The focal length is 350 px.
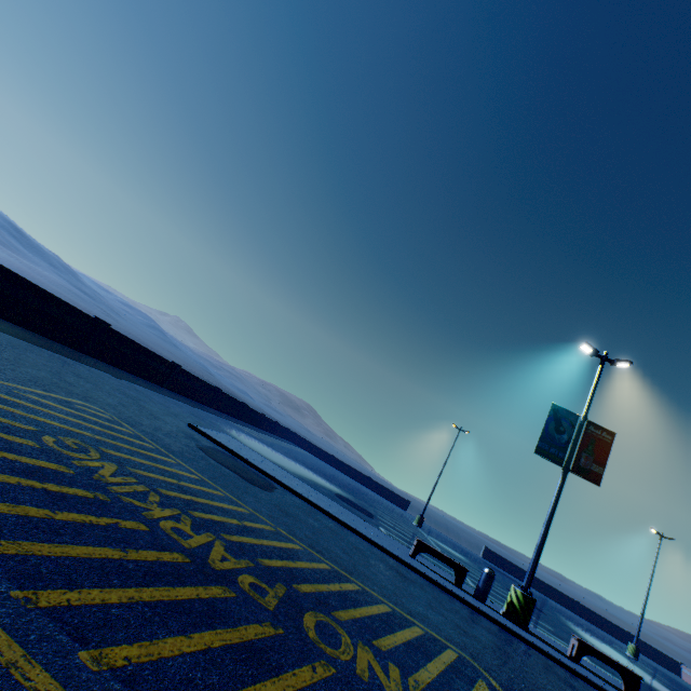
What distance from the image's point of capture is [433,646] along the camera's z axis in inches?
205

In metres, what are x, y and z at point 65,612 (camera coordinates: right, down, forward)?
(-1.76, 1.68, 2.17)

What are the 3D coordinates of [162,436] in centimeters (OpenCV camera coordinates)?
(-433, 216, 818)

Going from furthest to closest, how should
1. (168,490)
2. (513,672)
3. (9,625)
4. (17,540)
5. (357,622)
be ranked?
(513,672), (168,490), (357,622), (17,540), (9,625)

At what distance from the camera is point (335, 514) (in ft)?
35.4

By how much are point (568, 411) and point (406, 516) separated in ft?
93.3

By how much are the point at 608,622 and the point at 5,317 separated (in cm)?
6491

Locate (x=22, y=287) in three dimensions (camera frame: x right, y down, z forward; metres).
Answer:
(-10.46, -1.87, 11.17)

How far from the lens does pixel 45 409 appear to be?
17.8 feet

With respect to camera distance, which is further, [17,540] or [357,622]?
[357,622]

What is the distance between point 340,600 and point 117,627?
340cm

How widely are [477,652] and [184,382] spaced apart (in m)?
19.8

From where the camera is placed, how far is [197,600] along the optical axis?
3.03m

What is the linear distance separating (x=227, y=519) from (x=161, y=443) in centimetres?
315

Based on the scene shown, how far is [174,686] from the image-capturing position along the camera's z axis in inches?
83.1

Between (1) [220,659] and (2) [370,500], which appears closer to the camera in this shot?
(1) [220,659]

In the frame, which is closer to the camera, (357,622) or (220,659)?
(220,659)

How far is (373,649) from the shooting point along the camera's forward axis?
4.02m

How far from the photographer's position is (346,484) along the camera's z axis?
30609 mm

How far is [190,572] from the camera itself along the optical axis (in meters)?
3.39

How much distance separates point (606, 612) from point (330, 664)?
103 m

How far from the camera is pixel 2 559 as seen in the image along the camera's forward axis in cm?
228

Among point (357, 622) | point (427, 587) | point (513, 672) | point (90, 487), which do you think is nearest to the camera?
point (90, 487)
